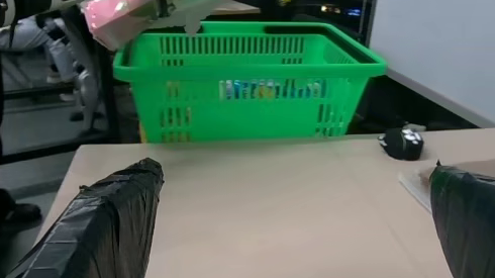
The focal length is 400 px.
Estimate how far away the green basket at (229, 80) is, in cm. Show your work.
True size: about 36.9 cm
Edges: (132, 84), (380, 74)
Size in pixels = sqrt((380 - 132)^2 + (84 - 74)^2) = 248 px
Depth = focal length * true size / size in pixels = 400 * 36.9 / 248 = 59.5 cm
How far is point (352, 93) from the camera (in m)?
0.621
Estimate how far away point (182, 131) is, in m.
0.616
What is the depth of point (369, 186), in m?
0.522
